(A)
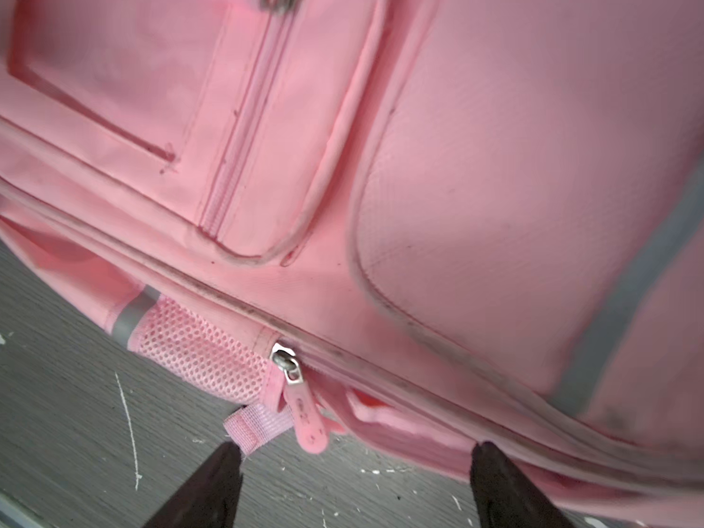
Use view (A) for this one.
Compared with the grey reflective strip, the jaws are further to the left in the image.
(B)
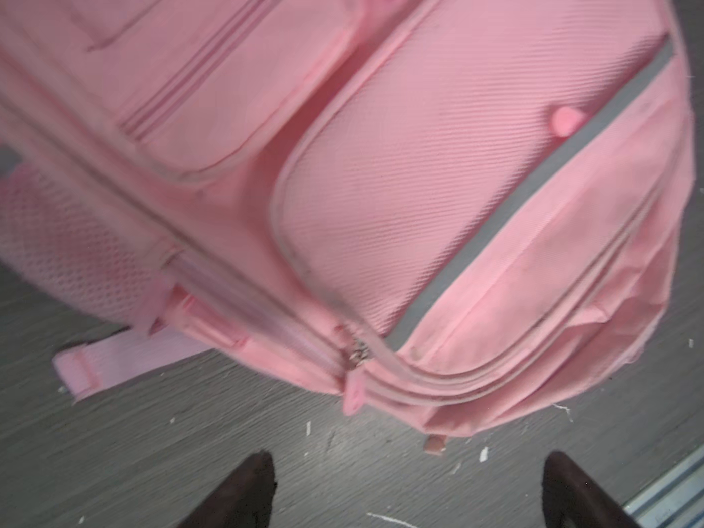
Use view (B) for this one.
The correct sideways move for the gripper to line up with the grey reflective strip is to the right.
